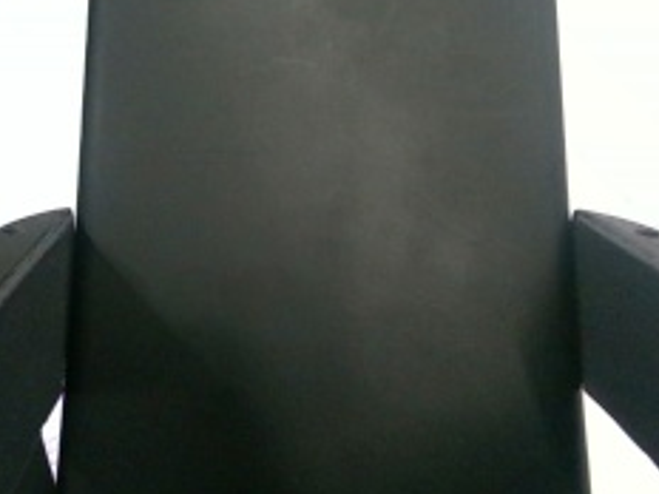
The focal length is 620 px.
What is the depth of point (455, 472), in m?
0.077
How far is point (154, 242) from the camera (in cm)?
8.1
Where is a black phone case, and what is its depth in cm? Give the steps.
Position in the image: (322, 407)
Opposite edges: (80, 215), (566, 215)
Size in pixels = 566 - 80 = 486 px
Actual size ~ 6.5 cm
Depth = focal length * actual size / size in pixels = 620 * 6.5 / 486 = 8.3 cm
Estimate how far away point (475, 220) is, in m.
0.080
